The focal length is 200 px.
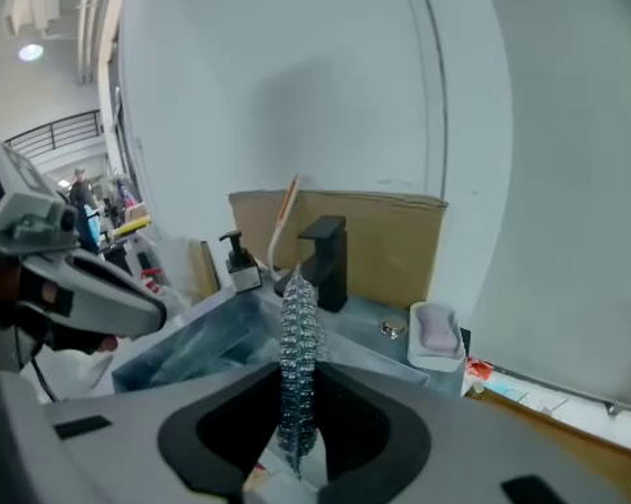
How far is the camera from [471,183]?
0.817 ft

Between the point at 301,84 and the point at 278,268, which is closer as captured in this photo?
the point at 301,84

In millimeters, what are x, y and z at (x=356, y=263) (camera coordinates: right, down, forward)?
(84, 22, 402)

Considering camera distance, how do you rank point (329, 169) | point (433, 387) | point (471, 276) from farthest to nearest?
point (329, 169) > point (471, 276) > point (433, 387)

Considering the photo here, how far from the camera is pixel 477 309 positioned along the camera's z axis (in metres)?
0.295

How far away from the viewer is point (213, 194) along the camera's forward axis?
0.716m

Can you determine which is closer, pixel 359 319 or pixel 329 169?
pixel 359 319

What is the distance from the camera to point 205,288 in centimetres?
106.1

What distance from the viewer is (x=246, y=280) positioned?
1.411ft

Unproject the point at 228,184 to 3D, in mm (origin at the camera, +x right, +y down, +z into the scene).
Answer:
(-297, -238, 635)

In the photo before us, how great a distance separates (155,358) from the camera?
0.289 metres

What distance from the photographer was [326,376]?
8.5 centimetres

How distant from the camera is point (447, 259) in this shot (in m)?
0.304

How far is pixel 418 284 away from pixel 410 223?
0.110m

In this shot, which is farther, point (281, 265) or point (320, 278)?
point (281, 265)

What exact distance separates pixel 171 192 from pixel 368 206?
1217mm

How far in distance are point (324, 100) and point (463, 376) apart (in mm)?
528

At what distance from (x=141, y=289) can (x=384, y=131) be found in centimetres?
40.0

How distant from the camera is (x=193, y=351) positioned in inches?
14.17

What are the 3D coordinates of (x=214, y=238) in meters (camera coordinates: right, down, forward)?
(-0.459, -0.068, 0.846)

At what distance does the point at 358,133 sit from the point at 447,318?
35.7cm

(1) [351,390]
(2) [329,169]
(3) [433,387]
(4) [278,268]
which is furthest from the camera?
(4) [278,268]

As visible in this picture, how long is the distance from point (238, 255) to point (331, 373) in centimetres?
38.8
